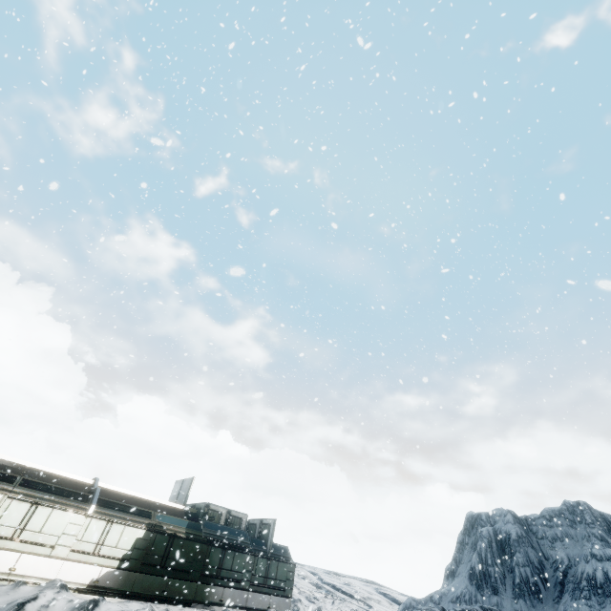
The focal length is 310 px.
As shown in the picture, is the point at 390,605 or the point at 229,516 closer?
the point at 229,516

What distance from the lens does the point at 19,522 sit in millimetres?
14148

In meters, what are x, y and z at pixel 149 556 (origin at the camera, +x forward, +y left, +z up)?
(16.70, 8.53, -13.70)

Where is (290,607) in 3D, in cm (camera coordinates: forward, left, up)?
(2236, 108, -2211)

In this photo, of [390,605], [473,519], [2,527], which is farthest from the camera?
[390,605]

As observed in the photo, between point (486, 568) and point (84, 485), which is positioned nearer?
point (84, 485)

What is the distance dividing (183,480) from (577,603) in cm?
2947

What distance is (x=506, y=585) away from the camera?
24.8 m

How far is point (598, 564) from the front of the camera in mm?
21062

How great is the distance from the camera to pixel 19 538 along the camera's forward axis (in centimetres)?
1394

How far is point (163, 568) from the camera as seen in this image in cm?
1688

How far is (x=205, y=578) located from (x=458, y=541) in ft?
92.6

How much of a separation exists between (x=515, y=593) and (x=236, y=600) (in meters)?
21.9

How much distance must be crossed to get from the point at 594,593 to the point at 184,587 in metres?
26.0

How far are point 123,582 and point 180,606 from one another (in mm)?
3538

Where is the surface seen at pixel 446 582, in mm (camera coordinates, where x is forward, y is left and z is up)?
(30828, -14210, -27986)

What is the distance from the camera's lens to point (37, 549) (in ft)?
46.4

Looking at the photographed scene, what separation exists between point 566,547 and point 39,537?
3779 centimetres

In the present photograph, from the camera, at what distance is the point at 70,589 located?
14.3m

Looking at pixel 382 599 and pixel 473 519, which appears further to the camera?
pixel 382 599

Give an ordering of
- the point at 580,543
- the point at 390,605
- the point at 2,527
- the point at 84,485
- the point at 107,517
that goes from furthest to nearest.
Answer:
the point at 390,605 → the point at 580,543 → the point at 84,485 → the point at 107,517 → the point at 2,527

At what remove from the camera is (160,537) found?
57.0 feet

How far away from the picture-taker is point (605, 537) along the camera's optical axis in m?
25.7
